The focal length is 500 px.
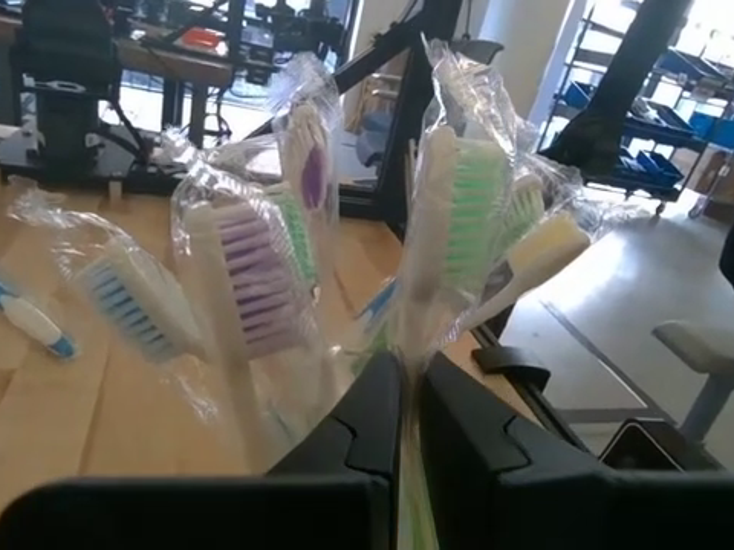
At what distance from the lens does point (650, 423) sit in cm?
27.2

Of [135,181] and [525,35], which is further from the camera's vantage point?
[525,35]

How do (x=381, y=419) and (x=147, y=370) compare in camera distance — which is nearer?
(x=381, y=419)

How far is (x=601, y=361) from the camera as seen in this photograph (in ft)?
7.048

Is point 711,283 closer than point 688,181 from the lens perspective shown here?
Yes

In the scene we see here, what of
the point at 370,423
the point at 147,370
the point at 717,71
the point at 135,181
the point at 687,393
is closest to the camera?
the point at 370,423

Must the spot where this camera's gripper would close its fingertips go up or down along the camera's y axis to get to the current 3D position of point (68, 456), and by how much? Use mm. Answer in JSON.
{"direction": "down", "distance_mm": 66}

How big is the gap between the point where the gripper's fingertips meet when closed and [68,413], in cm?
22.4

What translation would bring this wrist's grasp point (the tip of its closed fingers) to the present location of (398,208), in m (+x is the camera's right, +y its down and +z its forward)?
(0.028, -0.101, 0.494)

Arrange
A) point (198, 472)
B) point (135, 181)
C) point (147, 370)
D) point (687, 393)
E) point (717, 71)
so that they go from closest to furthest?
1. point (198, 472)
2. point (147, 370)
3. point (135, 181)
4. point (687, 393)
5. point (717, 71)

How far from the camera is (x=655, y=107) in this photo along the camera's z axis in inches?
174.90

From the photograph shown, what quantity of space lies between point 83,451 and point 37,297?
0.148 metres

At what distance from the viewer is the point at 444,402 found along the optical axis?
7.9cm

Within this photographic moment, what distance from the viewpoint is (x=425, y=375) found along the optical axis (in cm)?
9.3

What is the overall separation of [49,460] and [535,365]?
0.318 m

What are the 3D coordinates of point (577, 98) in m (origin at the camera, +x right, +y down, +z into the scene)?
(1.767, -1.484, 4.156)

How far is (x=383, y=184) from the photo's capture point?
601 mm

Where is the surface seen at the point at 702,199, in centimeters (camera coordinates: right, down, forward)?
(319.9, -72.1, 469.1)

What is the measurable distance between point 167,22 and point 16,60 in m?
1.493

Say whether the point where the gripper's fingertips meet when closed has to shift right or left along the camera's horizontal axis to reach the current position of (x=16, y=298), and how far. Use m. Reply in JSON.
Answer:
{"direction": "left", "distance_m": 0.236}

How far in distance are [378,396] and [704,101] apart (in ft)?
18.210

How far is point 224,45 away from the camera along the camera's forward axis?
6.065 feet

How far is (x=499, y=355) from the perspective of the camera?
0.388 m

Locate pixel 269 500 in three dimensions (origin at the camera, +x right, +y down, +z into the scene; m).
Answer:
(-0.007, 0.016, 0.034)

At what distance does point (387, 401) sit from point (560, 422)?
0.985 feet

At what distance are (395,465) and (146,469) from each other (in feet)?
0.703

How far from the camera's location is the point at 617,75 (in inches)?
23.09
